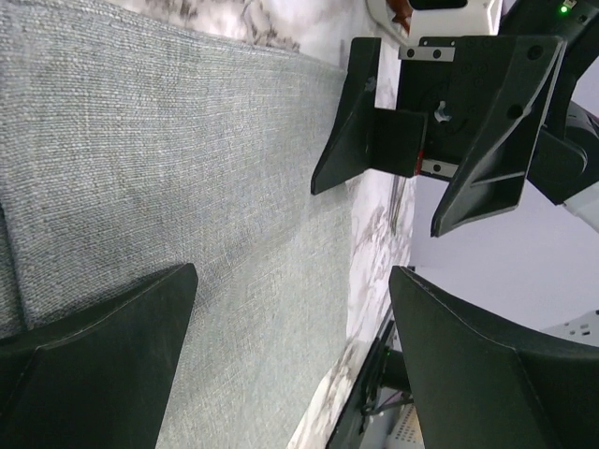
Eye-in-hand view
how far away is pixel (505, 119) from pixel (197, 37)
Measure in centimetres. Number only.
Answer:
16.8
how far away is pixel (388, 263) from pixel (554, 61)
Measure in centimetres. Number only.
Answer:
41.6
how far away is pixel (349, 198) from pixel (28, 253)
Measure in centimetres. Number only.
Answer:
28.1
closer to camera: pixel (428, 50) or pixel (388, 263)?
Answer:
pixel (428, 50)
What's the depth of pixel (197, 37) in this frame, in centimetres? Number only.
Answer:
14.0
How far does pixel (505, 119) lie from the point of view of this shot, in centimetres? Number only.
Answer:
20.4
How far back from the lens is pixel (349, 198), in centimetres? Number only.
Answer:
34.8
What's the camera's distance to pixel (28, 253), in centimetres? Number only.
Answer:
9.4
